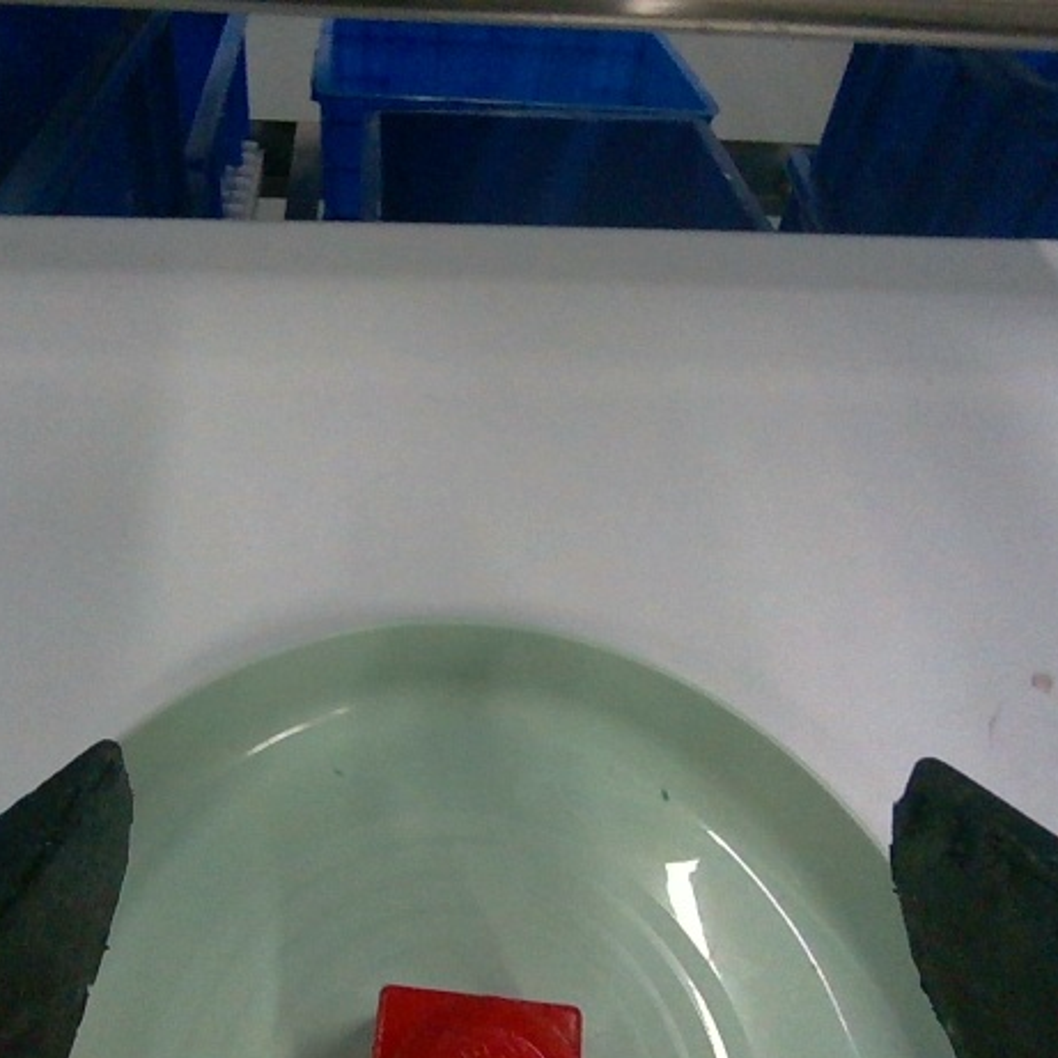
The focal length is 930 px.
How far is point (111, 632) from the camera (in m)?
0.207
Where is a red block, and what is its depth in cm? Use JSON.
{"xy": [476, 1052], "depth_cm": 11.7}
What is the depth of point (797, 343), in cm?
28.0
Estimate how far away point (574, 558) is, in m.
0.226
